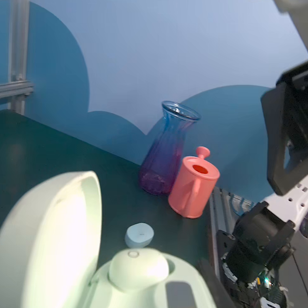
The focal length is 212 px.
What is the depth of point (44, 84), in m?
0.711
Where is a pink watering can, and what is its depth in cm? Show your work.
Location: (193, 189)
Endpoints: (178, 174), (212, 190)
Size in the image = √((212 - 178)² + (190 - 174)²) = 38 px
Real size ≈ 8.9 cm
Distance = focal length × real size / size in the image = 212 × 8.9 / 38 = 49.7 cm
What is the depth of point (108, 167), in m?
0.621
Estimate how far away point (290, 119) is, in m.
0.156
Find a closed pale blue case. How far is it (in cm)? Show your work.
Location: (139, 235)
Endpoints: (125, 235), (153, 235)
Size in the image = 153 - 125 = 28 px
Real size ≈ 5.8 cm
Distance = focal length × real size / size in the image = 212 × 5.8 / 28 = 43.9 cm
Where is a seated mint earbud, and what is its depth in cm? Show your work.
Location: (138, 266)
Endpoints: (108, 273), (168, 265)
Size in the image = √((168 - 108)² + (273 - 265)²) = 61 px
Real size ≈ 2.3 cm
Distance = focal length × real size / size in the image = 212 × 2.3 / 61 = 8.0 cm
